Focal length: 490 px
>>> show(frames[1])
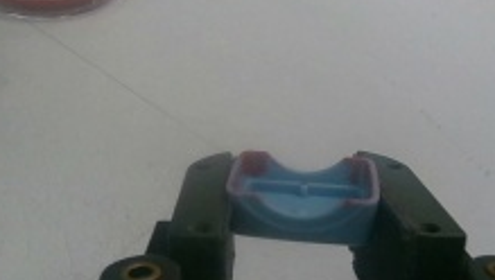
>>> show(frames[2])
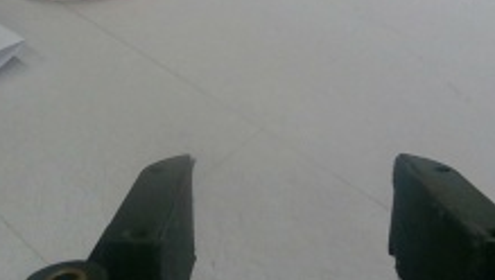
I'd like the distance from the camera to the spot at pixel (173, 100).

0.20 meters

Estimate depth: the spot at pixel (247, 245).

0.16 meters

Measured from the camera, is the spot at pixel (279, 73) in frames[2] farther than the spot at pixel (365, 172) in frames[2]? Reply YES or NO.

YES

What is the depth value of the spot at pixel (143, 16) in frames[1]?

0.25 meters

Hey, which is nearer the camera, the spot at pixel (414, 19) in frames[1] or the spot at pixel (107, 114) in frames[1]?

The spot at pixel (107, 114) in frames[1]

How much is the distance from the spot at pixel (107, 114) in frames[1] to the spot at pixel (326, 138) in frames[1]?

0.09 meters

